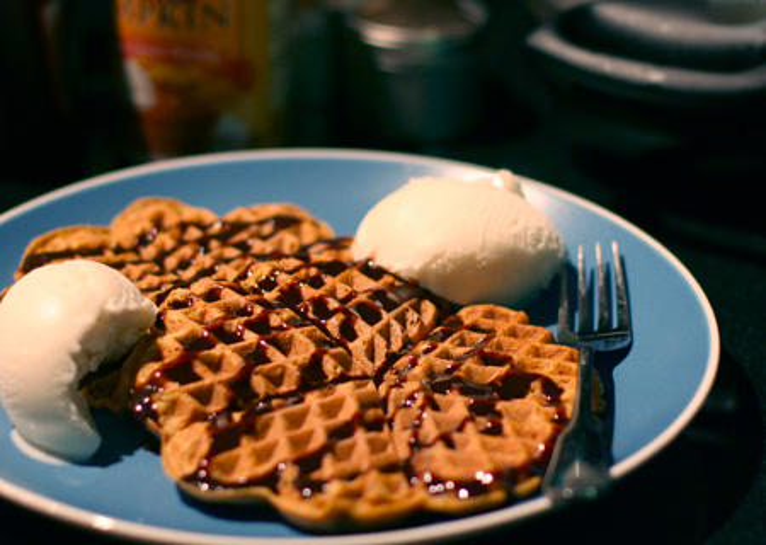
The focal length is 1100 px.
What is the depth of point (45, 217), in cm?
49.0
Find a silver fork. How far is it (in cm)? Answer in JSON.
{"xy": [584, 426], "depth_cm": 35.5}
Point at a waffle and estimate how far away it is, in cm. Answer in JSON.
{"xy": [319, 372], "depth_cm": 39.5}
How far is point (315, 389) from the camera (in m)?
0.389
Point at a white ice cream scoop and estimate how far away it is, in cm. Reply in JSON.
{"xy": [463, 239], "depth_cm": 45.2}
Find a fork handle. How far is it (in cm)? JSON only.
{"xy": [579, 447], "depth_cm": 34.7}
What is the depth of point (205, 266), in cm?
45.2
